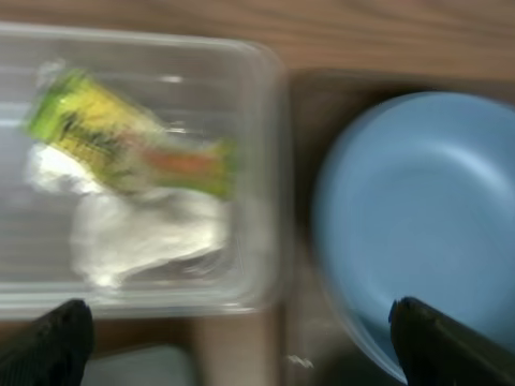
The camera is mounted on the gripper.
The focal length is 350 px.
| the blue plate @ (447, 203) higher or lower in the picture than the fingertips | higher |
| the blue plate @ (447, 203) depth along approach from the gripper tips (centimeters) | 18 |
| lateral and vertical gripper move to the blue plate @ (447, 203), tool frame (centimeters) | 17 right, then 6 down |
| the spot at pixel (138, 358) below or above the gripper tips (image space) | below |
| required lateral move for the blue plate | right |
